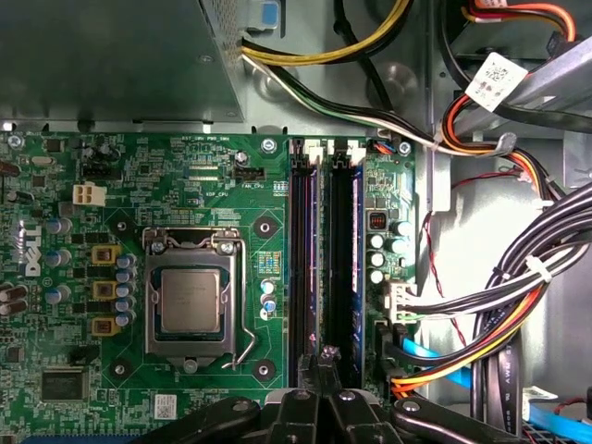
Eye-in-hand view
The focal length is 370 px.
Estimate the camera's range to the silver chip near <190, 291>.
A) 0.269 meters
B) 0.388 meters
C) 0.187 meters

C)

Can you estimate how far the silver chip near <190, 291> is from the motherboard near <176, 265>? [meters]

0.015 meters

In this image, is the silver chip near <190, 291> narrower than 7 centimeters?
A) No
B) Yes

B)

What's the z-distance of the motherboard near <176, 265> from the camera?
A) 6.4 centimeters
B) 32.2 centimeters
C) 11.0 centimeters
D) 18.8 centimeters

D)

